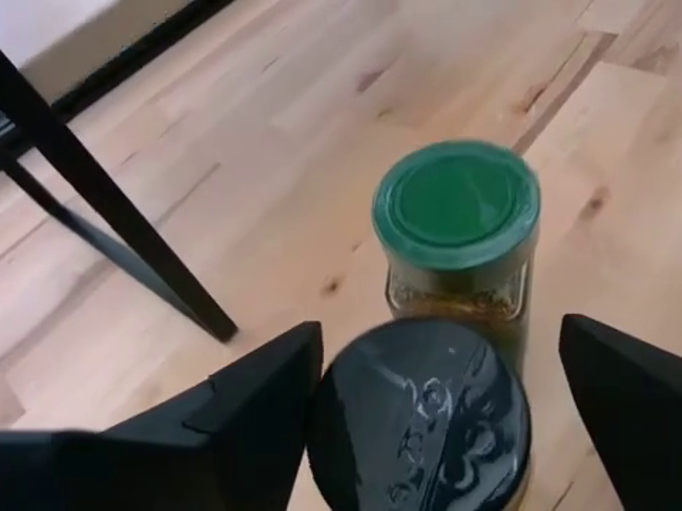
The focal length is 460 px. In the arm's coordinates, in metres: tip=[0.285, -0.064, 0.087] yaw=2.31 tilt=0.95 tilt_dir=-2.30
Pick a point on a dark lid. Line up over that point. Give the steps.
Dark lid: at (419, 420)
Going straight down, the gripper lands at: (438, 340)
Offset right in the picture ≈ -0.004 m
Offset up in the picture ≈ -0.022 m
Picture right, in the arm's axes = (cos(yaw), sin(yaw)) = (cos(2.31), sin(2.31)) = (-0.674, 0.739)
Picture up, in the arm's axes = (-sin(yaw), cos(yaw)) = (-0.739, -0.674)
Move = offset right × picture right + offset up × picture up = -0.004 × (-0.674, 0.739) + (-0.022) × (-0.739, -0.674) = (0.019, 0.012) m
New position = tip + move = (0.285, -0.064) + (0.019, 0.012) = (0.304, -0.052) m
Length of the move = √(0.019² + 0.012²) = 0.022 m
Lined up before the move (within 0.02 m)? 0.022 ≥ 0.02, so no
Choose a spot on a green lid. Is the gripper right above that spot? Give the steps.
Green lid: at (458, 229)
Going straight down, the gripper lands at: (438, 340)
Offset right in the picture ≈ 0.007 m
Offset up in the picture ≈ 0.026 m
Picture right, in the arm's axes = (cos(yaw), sin(yaw)) = (cos(2.31), sin(2.31)) = (-0.674, 0.739)
Picture up, in the arm's axes = (-sin(yaw), cos(yaw)) = (-0.739, -0.674)
Move = offset right × picture right + offset up × picture up = 0.007 × (-0.674, 0.739) + 0.026 × (-0.739, -0.674) = (-0.024, -0.012) m
New position = tip + move = (0.285, -0.064) + (-0.024, -0.012) = (0.261, -0.076) m
Length of the move = √((-0.024)² + (-0.012)²) = 0.027 m
Lined up (within 0.02 m)? 0.027 ≥ 0.02, so no
